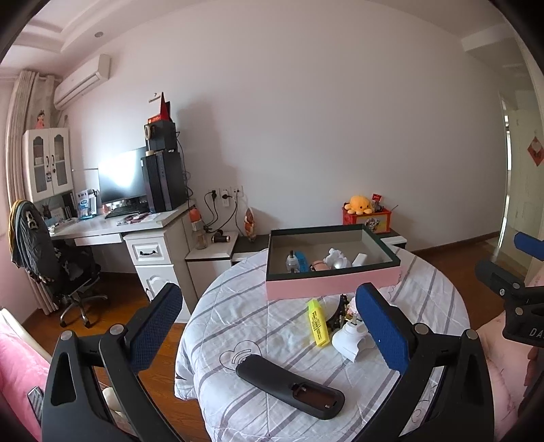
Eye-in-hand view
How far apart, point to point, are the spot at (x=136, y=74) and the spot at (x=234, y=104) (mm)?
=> 987
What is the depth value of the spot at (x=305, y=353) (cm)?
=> 25.8
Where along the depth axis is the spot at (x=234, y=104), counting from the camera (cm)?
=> 129.4
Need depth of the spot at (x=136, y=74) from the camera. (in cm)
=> 118.1
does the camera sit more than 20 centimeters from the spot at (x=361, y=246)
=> Yes
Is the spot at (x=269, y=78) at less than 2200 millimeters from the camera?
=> Yes
